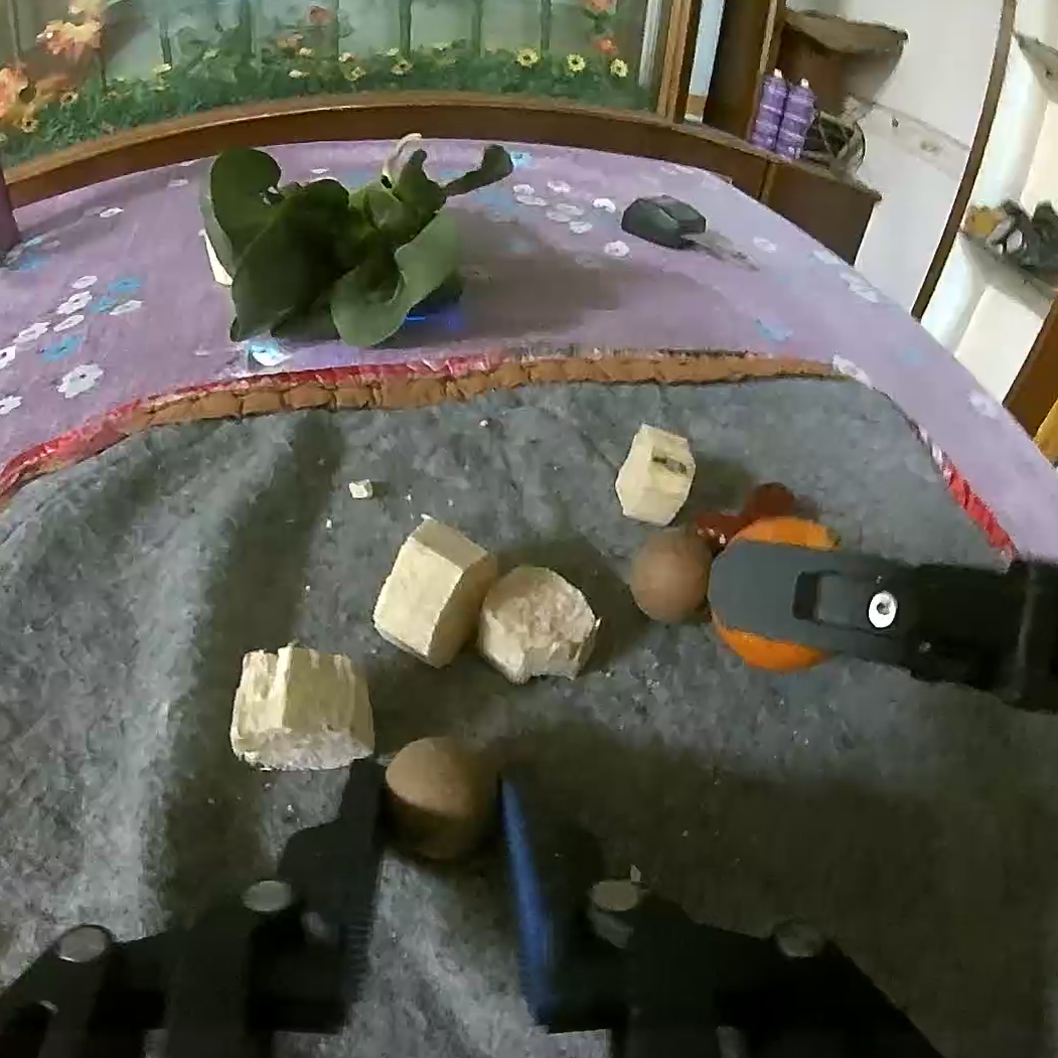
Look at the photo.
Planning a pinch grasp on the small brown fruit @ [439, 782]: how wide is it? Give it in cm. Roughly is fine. Approx. 2 cm.
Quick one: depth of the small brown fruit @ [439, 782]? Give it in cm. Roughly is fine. Approx. 11 cm.
